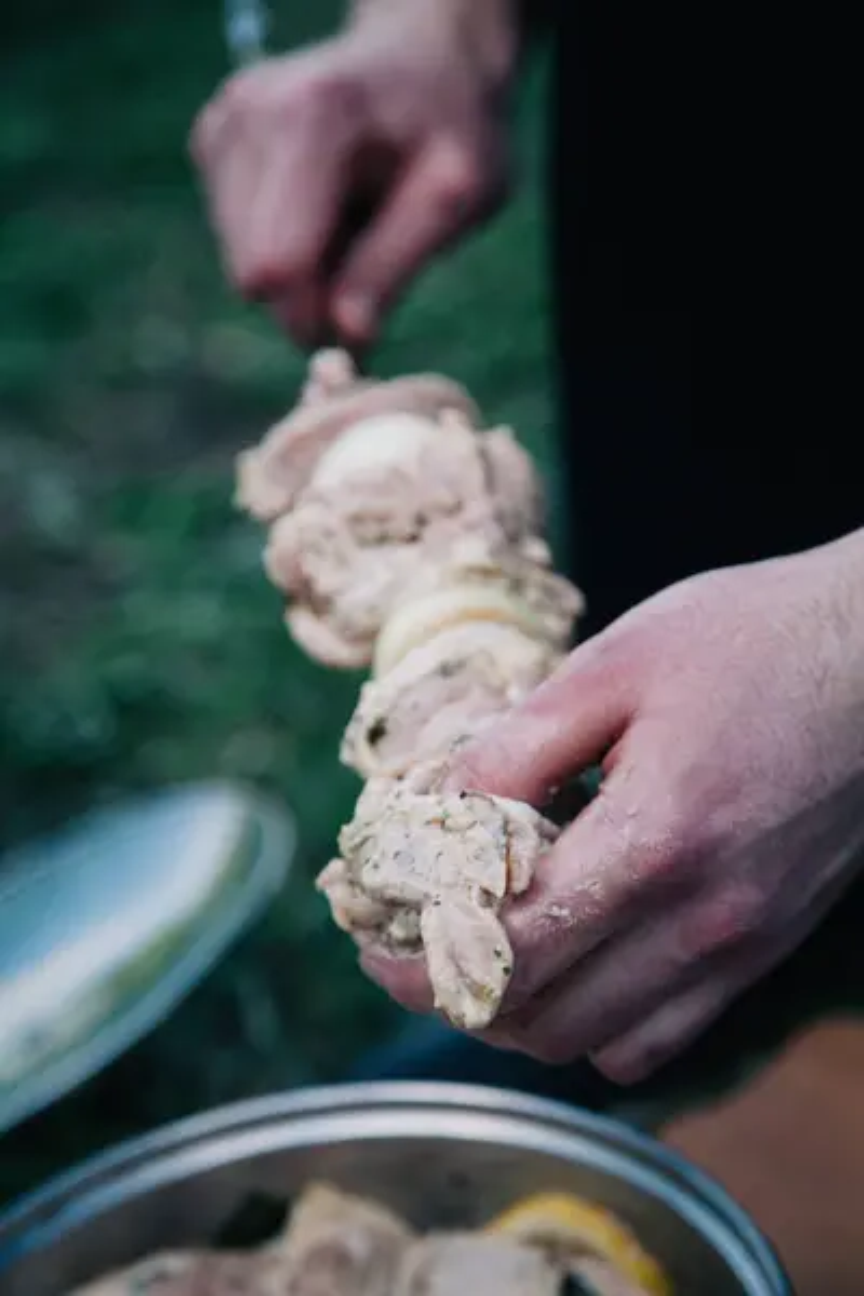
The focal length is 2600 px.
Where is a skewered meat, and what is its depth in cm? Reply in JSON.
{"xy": [433, 644], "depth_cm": 77.2}
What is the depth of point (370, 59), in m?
0.981
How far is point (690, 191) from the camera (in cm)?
100.3
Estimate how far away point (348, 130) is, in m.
0.966
